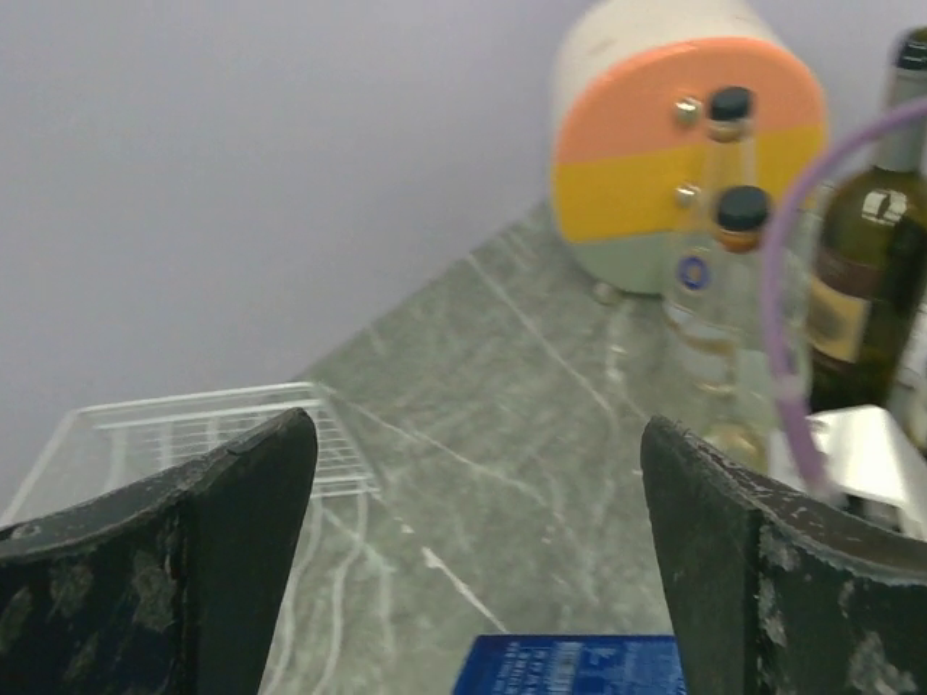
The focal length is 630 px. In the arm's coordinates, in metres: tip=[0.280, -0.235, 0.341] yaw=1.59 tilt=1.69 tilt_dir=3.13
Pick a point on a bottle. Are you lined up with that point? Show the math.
Bottle: at (885, 213)
Where the gripper would land if it went straight down: below the picture
Error right in the picture ~ 0.210 m
Error up in the picture ~ 0.225 m
Picture right, in the arm's axes = (cos(yaw), sin(yaw)) = (cos(1.59), sin(1.59)) = (-0.019, 1.000)
Picture up, in the arm's axes = (-sin(yaw), cos(yaw)) = (-1.000, -0.019)
Move = error right * picture right + error up * picture up = 0.210 * (-0.019, 1.000) + 0.225 * (-1.000, -0.019) = (-0.229, 0.206) m
Target = tip + move = (0.280, -0.235) + (-0.229, 0.206) = (0.051, -0.029) m
Length of the move = sqrt((-0.229)**2 + 0.206**2) = 0.308 m
Lined up (within 0.02 m)? 0.308 >= 0.02, so no
